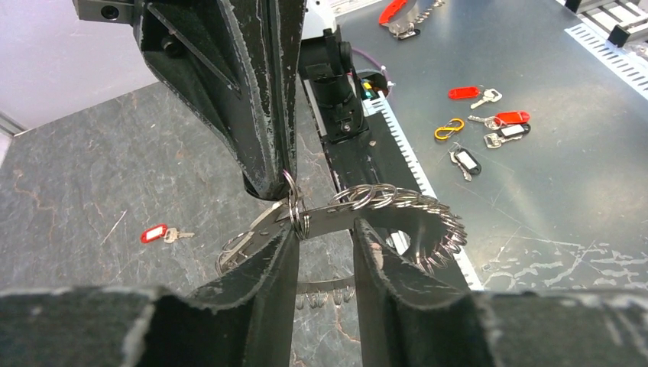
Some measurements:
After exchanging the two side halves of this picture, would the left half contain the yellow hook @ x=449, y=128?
Yes.
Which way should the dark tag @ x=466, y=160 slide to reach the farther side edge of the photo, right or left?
Left.
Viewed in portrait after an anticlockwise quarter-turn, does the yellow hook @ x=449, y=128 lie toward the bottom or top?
Top.
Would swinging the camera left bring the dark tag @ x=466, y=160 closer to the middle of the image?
No.
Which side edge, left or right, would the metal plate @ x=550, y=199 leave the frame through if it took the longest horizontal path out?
Left.
